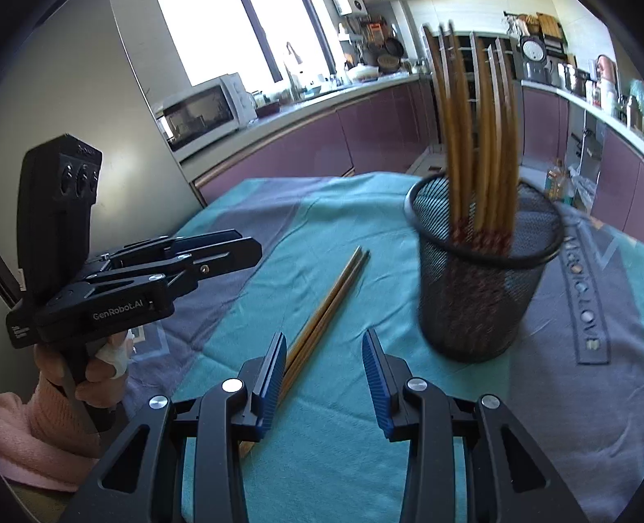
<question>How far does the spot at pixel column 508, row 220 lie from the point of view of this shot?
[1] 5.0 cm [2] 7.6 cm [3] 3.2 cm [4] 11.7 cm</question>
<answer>[4] 11.7 cm</answer>
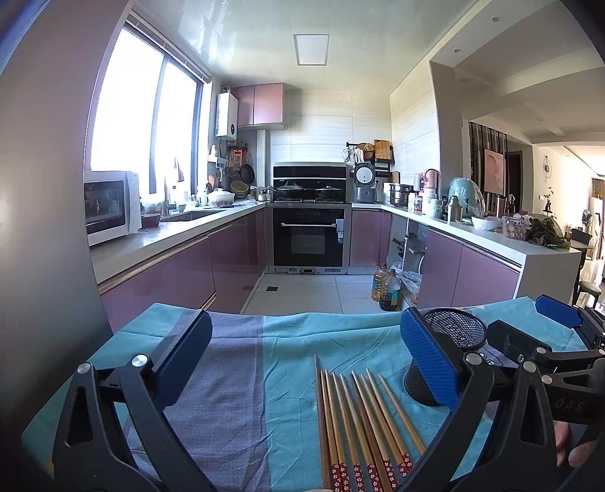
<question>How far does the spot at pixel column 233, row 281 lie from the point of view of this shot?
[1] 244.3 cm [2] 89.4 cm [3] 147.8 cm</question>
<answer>[3] 147.8 cm</answer>
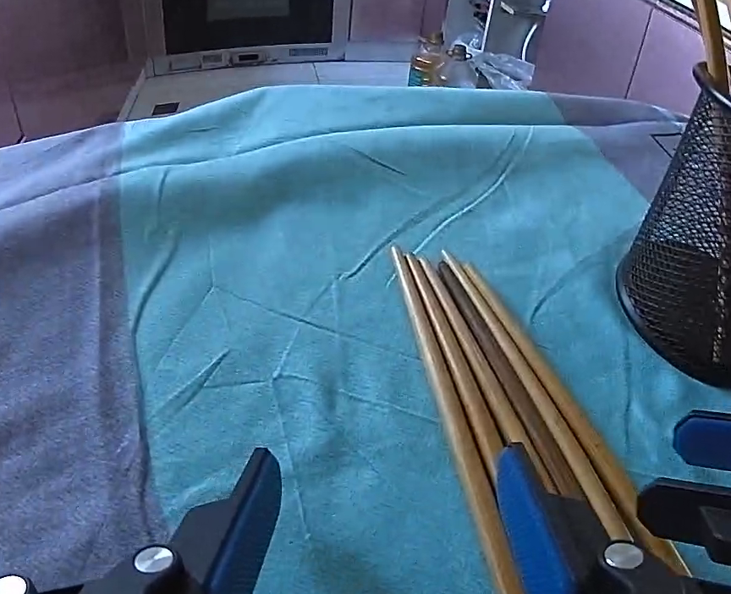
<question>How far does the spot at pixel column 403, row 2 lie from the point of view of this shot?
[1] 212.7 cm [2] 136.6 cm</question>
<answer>[1] 212.7 cm</answer>
